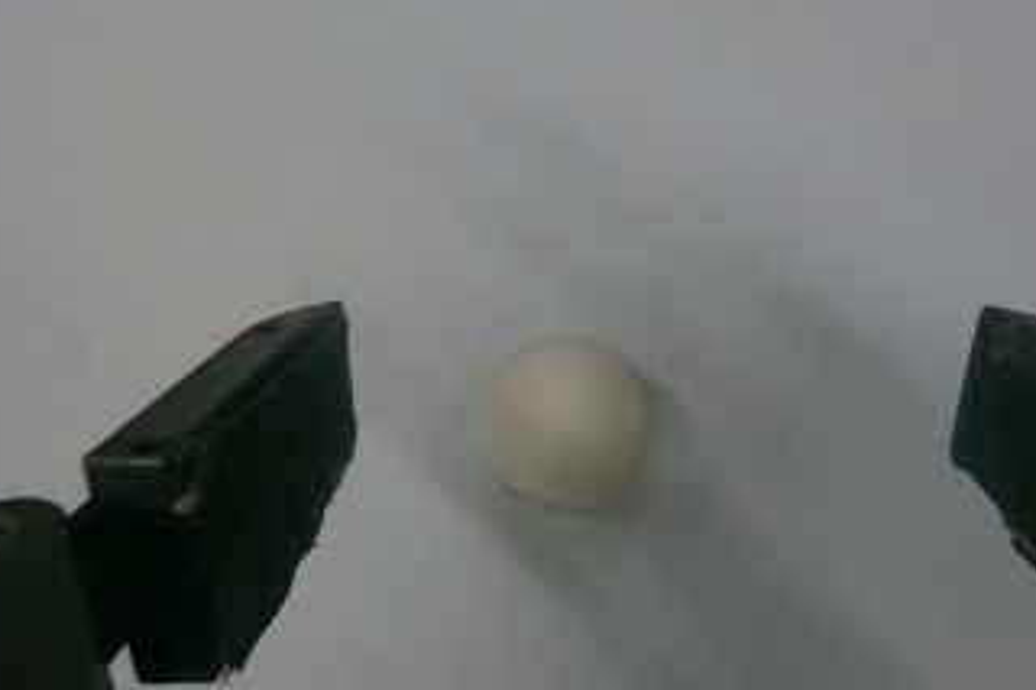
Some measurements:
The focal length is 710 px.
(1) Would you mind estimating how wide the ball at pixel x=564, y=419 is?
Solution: 1.6 inches, roughly.
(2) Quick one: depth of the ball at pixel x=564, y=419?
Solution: Around 6.0 inches.
